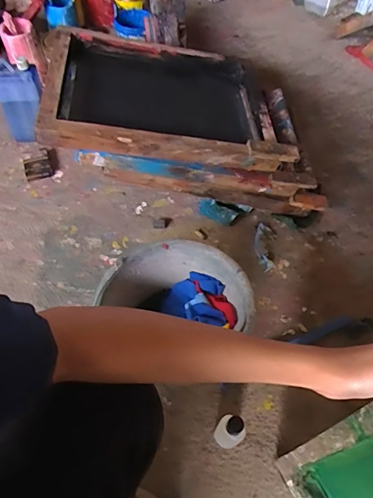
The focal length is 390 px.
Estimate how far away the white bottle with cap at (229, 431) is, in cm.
60.2
